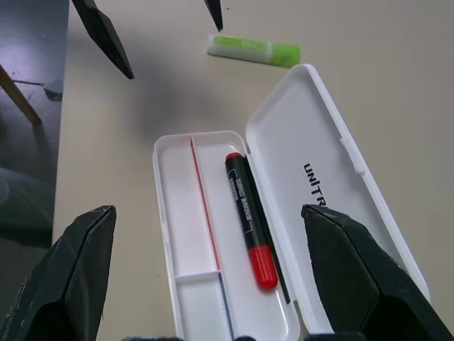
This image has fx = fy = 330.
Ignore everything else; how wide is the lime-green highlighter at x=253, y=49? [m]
0.026 meters.
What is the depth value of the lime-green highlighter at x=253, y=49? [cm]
37.4 centimeters.
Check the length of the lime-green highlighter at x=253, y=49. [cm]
10.7 centimeters.
